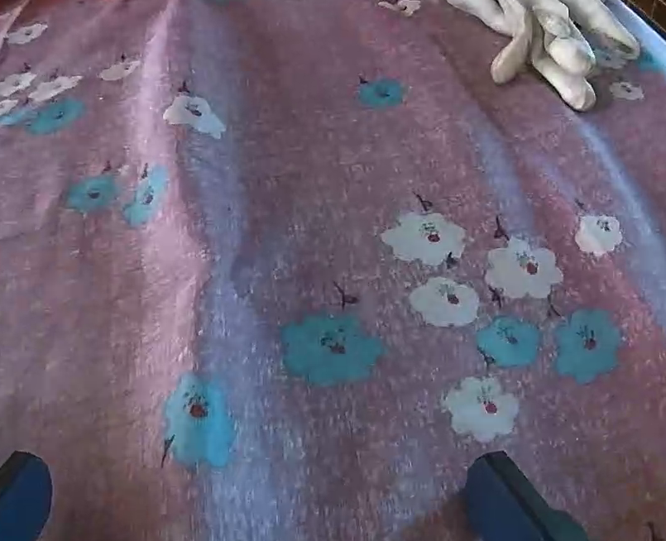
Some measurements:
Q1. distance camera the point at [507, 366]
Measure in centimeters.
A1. around 13.1 centimeters

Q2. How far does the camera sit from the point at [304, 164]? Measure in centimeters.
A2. around 18.0 centimeters

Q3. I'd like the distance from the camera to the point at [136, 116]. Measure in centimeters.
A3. around 19.7 centimeters

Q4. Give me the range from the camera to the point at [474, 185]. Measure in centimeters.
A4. around 17.7 centimeters

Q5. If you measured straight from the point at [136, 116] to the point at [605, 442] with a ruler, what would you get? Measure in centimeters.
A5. around 20.6 centimeters

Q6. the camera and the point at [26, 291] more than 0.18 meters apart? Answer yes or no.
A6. no

